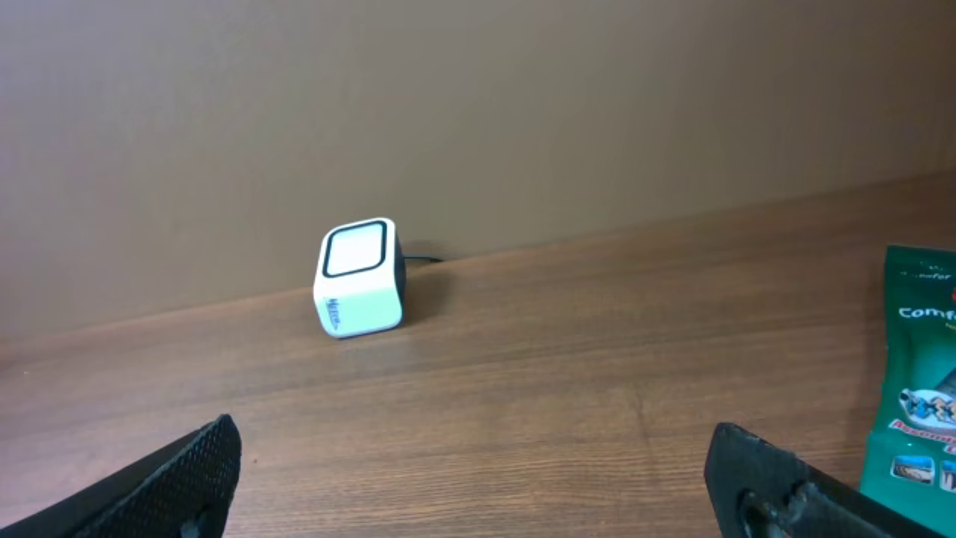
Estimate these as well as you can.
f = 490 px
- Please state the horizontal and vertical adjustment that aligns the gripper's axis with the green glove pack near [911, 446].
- 23.2 centimetres right, 12.1 centimetres down
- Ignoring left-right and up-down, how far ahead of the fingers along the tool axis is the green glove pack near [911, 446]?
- about 12.3 centimetres
